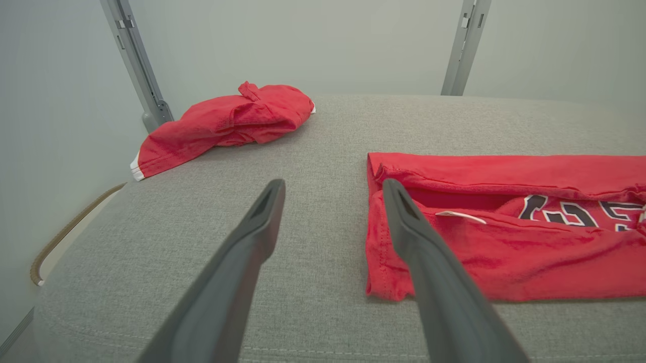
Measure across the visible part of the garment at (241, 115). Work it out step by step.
Actual size ≈ 23.4 cm
Edge pixels: (141, 146), (307, 96)
Size in pixels = √((307 − 141)² + (146 − 96)²) = 173 px
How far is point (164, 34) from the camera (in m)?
0.750
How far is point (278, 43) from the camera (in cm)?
75.5
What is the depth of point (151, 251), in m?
0.224
